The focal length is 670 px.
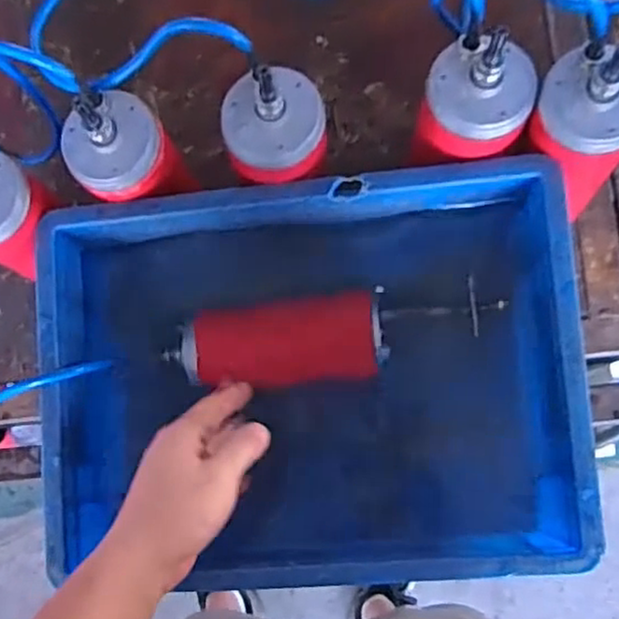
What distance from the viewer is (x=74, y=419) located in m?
0.517

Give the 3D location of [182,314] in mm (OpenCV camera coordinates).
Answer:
(-111, 9, 583)

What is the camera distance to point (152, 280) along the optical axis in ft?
1.874

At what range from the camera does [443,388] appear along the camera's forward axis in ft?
1.942

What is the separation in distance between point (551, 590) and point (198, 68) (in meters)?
1.138

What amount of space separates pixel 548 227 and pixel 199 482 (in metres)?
0.304

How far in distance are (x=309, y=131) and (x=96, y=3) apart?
356 millimetres

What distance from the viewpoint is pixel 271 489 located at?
1.908 feet

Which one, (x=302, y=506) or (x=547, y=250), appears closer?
(x=547, y=250)

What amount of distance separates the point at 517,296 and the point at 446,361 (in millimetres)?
79

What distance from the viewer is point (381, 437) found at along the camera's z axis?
598 mm

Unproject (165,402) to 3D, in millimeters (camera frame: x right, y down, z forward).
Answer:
(-128, 86, 584)

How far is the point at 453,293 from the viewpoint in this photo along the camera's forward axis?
1.935ft

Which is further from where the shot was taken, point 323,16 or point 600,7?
point 323,16

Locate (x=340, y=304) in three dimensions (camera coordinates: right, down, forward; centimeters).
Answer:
(2.7, 0.0, 60.6)

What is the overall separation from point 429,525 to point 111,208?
382mm

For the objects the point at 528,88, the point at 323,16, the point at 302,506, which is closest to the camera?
the point at 528,88

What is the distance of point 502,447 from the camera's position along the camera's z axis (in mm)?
574

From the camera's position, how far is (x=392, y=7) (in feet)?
2.275

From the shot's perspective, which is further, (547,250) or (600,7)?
(547,250)

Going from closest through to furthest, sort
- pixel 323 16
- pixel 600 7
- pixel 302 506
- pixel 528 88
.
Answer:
1. pixel 600 7
2. pixel 528 88
3. pixel 302 506
4. pixel 323 16

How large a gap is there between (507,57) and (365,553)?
0.410 metres

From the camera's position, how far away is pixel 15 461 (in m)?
0.640
